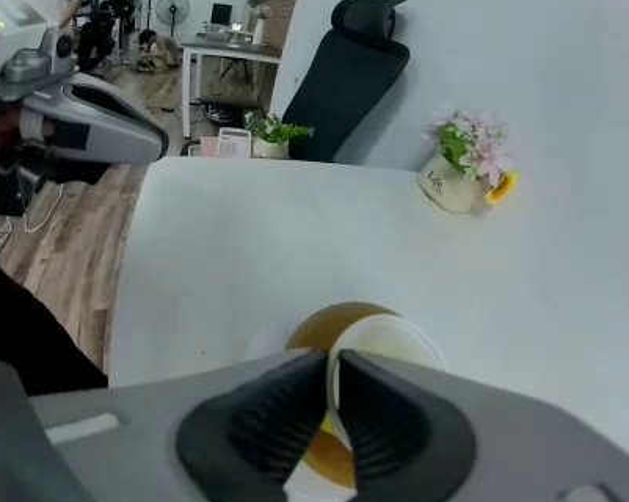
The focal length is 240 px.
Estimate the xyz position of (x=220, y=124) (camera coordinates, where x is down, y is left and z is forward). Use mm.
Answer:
(-1159, 899, 1980)

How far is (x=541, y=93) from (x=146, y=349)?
66.2 cm

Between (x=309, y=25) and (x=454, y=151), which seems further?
(x=309, y=25)

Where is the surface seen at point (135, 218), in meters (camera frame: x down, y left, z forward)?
(-0.032, 0.197, 0.230)

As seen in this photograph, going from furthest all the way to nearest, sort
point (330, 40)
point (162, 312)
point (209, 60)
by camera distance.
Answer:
point (209, 60)
point (330, 40)
point (162, 312)

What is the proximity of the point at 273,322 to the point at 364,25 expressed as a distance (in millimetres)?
826

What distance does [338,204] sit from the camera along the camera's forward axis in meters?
0.335

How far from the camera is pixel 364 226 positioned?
1.042ft

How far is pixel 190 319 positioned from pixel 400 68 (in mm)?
681

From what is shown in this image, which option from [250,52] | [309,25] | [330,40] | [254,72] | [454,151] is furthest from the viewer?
[254,72]

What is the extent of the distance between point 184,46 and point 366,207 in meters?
1.909

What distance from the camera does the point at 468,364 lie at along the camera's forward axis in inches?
8.28

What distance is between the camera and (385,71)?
20.67 inches

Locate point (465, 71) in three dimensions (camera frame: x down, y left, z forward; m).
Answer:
(-0.416, -0.345, 0.398)

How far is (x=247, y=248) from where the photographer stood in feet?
0.803

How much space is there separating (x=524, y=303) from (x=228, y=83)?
3.950 m

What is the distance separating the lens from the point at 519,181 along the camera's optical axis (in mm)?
349

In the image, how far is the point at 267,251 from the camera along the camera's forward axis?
24.9cm

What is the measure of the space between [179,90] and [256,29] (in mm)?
1423

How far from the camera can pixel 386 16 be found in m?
0.436

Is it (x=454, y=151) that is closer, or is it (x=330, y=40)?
(x=454, y=151)

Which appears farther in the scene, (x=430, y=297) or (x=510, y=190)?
(x=510, y=190)

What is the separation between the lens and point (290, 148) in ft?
2.744
